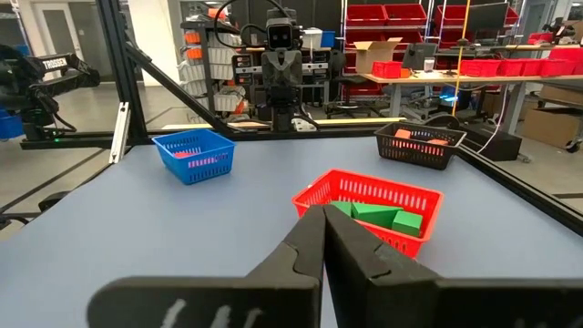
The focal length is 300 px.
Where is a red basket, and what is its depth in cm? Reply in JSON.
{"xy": [365, 15], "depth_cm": 395.5}
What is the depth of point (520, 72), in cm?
234.6
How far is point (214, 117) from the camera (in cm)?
70.8
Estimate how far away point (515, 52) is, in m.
3.106
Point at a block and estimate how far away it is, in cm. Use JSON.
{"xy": [407, 220], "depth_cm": 34.4}
